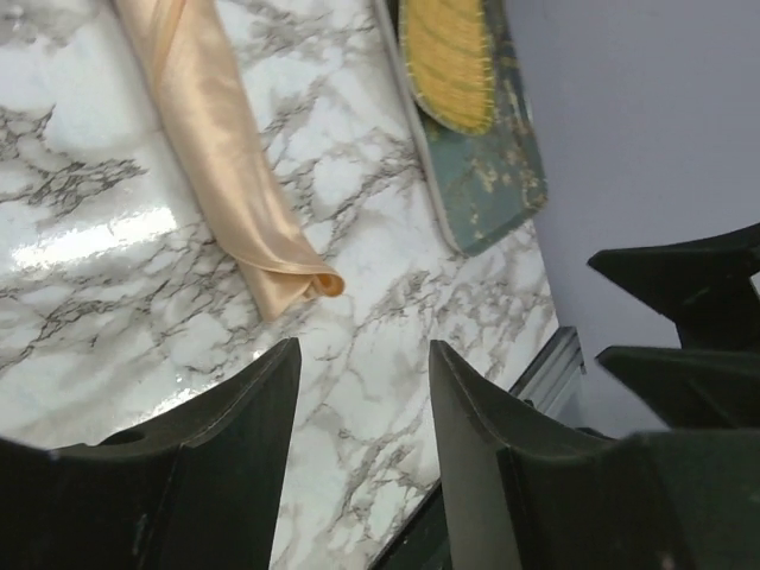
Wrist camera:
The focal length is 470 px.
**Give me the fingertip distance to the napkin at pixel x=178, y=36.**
25 centimeters away.

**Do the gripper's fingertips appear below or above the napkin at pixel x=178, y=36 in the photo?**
The gripper's fingertips appear below the napkin at pixel x=178, y=36 in the photo.

